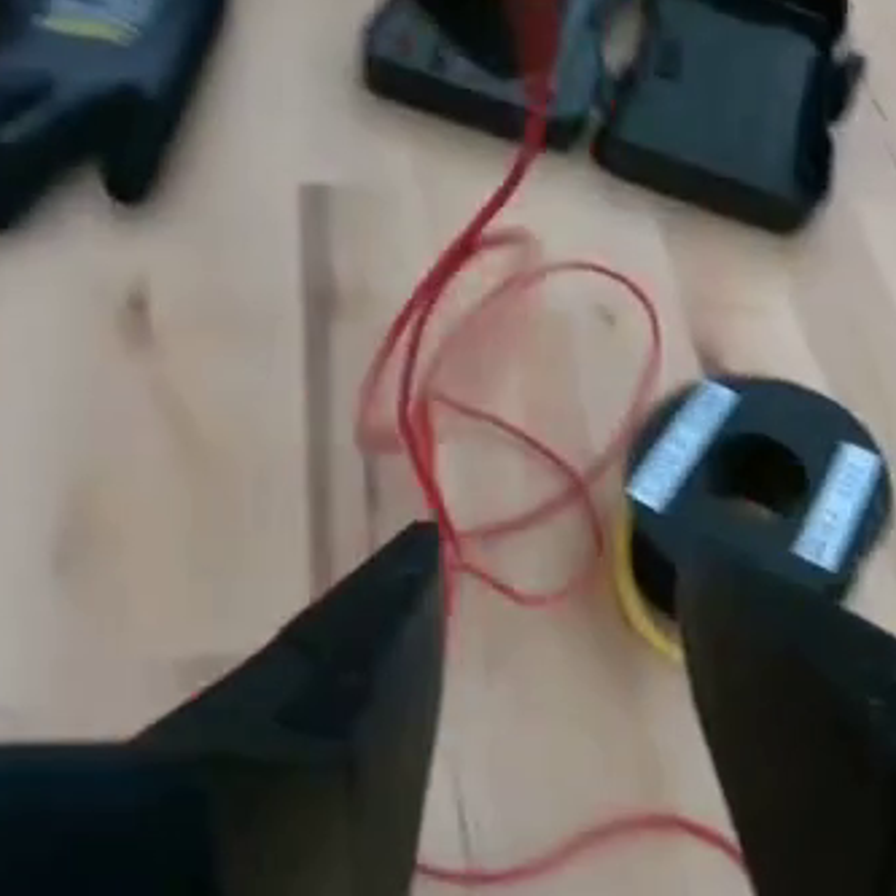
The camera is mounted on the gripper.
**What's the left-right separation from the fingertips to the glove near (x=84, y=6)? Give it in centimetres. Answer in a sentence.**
In the left-right direction, the glove near (x=84, y=6) is displaced from the claw by 15.6 cm left.

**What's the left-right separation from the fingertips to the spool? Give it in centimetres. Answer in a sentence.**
In the left-right direction, the spool is displaced from the claw by 6.2 cm right.

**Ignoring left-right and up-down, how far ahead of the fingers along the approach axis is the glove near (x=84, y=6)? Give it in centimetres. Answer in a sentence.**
For the fingertips to be even with the glove near (x=84, y=6), the arm must advance 24.9 cm.

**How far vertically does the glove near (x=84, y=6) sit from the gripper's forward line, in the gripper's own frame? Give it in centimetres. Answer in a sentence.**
The end-effector-frame vertical offset from the gripper line to the glove near (x=84, y=6) comes out to 8.4 cm up.

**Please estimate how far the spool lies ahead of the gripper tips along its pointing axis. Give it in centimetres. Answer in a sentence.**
The approach-axis offset between the TCP and the spool is 12.2 cm.

